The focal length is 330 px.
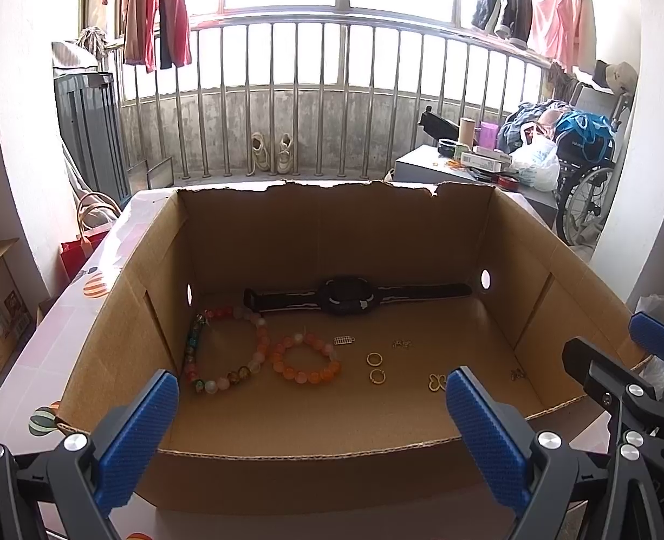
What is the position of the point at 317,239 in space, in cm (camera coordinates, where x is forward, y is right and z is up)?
(29.7, -1.3, 2.7)

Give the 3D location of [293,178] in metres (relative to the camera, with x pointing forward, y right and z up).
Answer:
(2.058, -0.238, 0.581)

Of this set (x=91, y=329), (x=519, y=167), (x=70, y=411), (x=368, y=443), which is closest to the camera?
(x=70, y=411)

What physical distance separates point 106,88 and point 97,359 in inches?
60.17

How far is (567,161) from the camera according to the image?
1217 millimetres

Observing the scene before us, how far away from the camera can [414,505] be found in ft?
0.541

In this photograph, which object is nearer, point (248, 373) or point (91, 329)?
point (91, 329)

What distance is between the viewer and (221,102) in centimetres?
176.8

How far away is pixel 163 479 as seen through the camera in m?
0.107

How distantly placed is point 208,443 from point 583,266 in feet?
0.937

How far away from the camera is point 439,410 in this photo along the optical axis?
0.225 m

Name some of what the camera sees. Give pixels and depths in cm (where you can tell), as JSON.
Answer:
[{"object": "open cardboard box", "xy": [310, 470], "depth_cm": 10.2}, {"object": "black watch", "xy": [346, 295], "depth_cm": 30.4}, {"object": "gold butterfly charm", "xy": [437, 381], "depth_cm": 24.6}, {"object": "balcony railing", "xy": [310, 98], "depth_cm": 180.7}, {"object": "long multicoloured bead bracelet", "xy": [223, 348]}, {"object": "small orange bead bracelet", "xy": [307, 364]}]

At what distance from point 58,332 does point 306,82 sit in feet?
6.238

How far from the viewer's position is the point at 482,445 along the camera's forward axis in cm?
7.8

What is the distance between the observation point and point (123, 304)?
154mm

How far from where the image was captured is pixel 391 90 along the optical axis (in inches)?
70.38

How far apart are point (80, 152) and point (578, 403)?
58.37 inches

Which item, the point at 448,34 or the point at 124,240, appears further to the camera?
the point at 448,34
